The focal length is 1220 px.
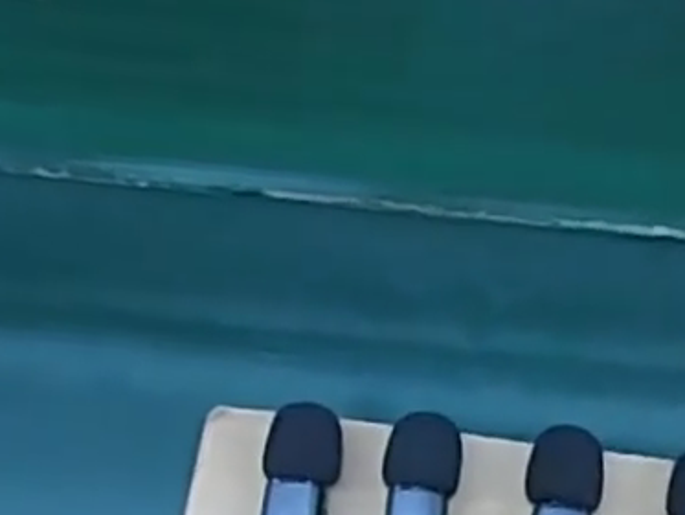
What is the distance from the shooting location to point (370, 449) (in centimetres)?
32.0

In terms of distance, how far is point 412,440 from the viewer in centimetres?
31.7

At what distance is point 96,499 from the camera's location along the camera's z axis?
329 mm

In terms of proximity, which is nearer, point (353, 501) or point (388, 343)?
point (353, 501)

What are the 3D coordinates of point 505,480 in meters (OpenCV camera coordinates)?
(0.043, 0.059, 0.323)

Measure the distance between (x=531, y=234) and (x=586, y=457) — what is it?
0.083 meters

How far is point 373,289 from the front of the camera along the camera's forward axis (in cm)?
36.1

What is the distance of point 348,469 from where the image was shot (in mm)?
319

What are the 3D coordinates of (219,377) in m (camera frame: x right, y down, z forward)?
(-0.034, 0.033, 0.343)

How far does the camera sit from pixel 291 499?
31.0cm

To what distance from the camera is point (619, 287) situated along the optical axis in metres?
0.356

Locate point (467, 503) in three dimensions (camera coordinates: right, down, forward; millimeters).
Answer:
(33, 65, 321)

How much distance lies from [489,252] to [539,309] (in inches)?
1.00

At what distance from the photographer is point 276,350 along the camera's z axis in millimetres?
349

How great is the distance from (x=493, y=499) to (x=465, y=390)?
0.105ft

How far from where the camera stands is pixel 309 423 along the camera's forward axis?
32.0cm

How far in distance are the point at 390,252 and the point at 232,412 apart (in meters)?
0.070

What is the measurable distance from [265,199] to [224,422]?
79 mm

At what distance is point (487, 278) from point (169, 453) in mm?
104

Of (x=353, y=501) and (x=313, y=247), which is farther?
(x=313, y=247)

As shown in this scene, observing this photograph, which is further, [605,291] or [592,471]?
[605,291]
